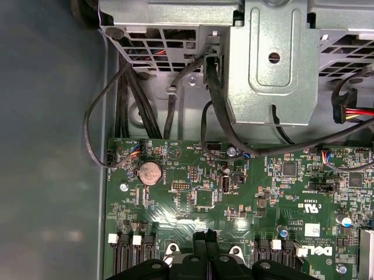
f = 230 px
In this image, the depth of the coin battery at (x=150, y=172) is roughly 20.1 centimeters.
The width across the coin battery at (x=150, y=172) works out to 2.1 centimeters.
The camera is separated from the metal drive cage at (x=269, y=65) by 12.3 centimeters.
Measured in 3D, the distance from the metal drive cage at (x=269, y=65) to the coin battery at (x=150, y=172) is 12.7 centimeters.
